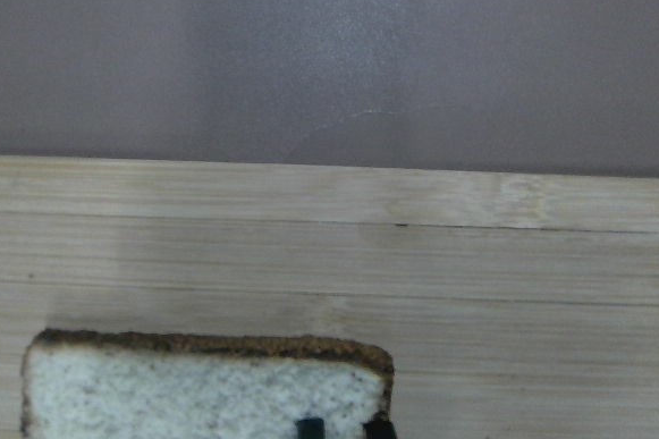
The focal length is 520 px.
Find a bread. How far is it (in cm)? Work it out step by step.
Pixel: (92, 385)
Edges: (24, 384), (391, 384)
Span in pixels = 391 - 24 = 367 px
Physical span ~ 10.9 cm
Distance = focal length * physical span / span in pixels = 520 * 10.9 / 367 = 15.4 cm
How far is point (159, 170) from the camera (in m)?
0.175
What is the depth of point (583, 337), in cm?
16.0
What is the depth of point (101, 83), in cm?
20.1
